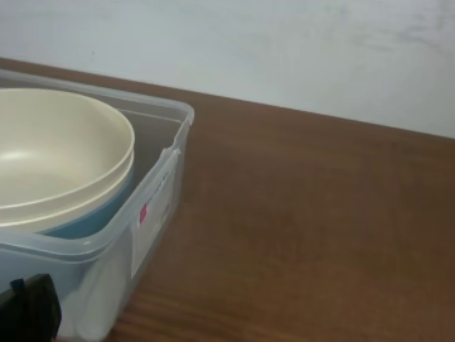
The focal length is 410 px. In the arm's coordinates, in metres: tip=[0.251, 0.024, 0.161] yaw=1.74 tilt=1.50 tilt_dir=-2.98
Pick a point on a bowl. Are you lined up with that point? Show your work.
Bowl: at (0, 155)
Where the gripper would land if it went straight down: below the picture
Offset right in the picture: about -0.210 m
Offset up in the picture: about 0.238 m
Picture right, in the arm's axes = (cos(yaw), sin(yaw)) = (cos(1.74), sin(1.74)) = (-0.168, 0.986)
Picture up, in the arm's axes = (-sin(yaw), cos(yaw)) = (-0.986, -0.168)
Move = offset right * picture right + offset up * picture up = -0.210 * (-0.168, 0.986) + 0.238 * (-0.986, -0.168) = (-0.199, -0.247) m
Target = tip + move = (0.251, 0.024) + (-0.199, -0.247) = (0.052, -0.223) m
Length of the move = sqrt((-0.199)^2 + (-0.247)^2) = 0.317 m
Lined up (within 0.02 m)? 0.317 >= 0.02, so no
